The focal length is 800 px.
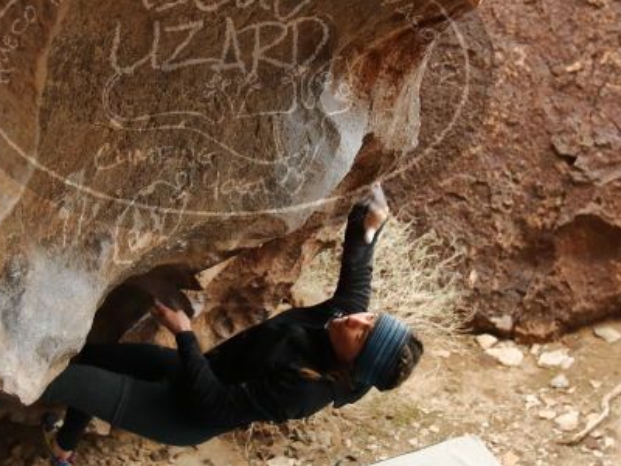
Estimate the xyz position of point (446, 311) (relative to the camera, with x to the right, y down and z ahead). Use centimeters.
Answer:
(73, 43, 449)

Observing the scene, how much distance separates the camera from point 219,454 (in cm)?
341

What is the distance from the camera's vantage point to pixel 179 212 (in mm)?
2309

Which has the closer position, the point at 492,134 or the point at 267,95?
the point at 267,95

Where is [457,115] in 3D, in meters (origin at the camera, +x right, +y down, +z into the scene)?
(0.75, -0.61, 4.27)

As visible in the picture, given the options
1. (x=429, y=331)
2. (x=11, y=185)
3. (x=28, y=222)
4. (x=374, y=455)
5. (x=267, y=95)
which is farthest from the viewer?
(x=429, y=331)

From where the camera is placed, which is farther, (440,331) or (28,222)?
(440,331)

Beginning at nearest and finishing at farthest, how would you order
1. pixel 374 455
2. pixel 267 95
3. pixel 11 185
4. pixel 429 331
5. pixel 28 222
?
pixel 11 185
pixel 28 222
pixel 267 95
pixel 374 455
pixel 429 331

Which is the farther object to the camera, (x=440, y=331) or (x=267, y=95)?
(x=440, y=331)

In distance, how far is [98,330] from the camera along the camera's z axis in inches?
121

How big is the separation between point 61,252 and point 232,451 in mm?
1677

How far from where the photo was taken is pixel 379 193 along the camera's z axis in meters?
2.96

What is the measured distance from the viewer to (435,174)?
4742 mm

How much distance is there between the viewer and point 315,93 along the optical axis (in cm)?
253

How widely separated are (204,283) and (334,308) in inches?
28.3

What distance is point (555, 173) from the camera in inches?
181

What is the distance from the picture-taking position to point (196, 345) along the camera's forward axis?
234 cm

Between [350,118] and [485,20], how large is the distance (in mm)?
2204

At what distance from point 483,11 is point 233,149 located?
9.19 feet

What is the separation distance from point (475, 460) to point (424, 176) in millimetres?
1831

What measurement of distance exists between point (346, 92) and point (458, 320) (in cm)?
214

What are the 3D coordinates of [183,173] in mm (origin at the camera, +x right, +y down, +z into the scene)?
(-355, -167, 2226)

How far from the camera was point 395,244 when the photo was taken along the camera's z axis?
4389 mm
